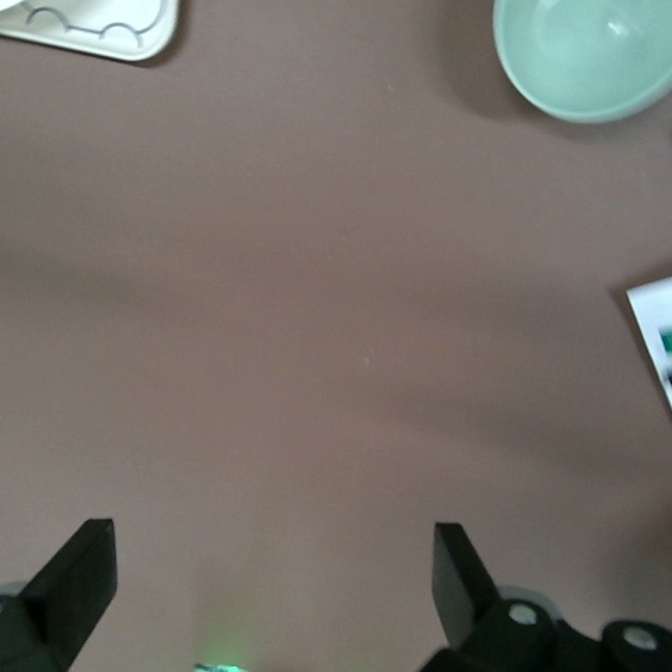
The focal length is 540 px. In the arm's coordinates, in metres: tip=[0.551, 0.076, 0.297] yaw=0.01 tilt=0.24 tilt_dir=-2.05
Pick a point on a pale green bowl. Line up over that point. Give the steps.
Pale green bowl: at (590, 62)
Where the gripper would land: (341, 293)
Offset right in the picture ≈ 0.166 m
Offset up in the picture ≈ 0.166 m
Picture right, in the arm's axes = (cos(yaw), sin(yaw)) = (cos(0.01), sin(0.01)) = (1.000, 0.010)
Picture up, in the arm's axes = (-sin(yaw), cos(yaw)) = (-0.010, 1.000)
Move = offset right * picture right + offset up * picture up = 0.166 * (1.000, 0.010) + 0.166 * (-0.010, 1.000) = (0.164, 0.168) m
Goal = tip + move = (0.551, 0.076) + (0.164, 0.168) = (0.715, 0.244) m
Distance to move = sqrt(0.164^2 + 0.168^2) = 0.235 m
Lined up before the move (within 0.02 m)? 0.235 >= 0.02, so no
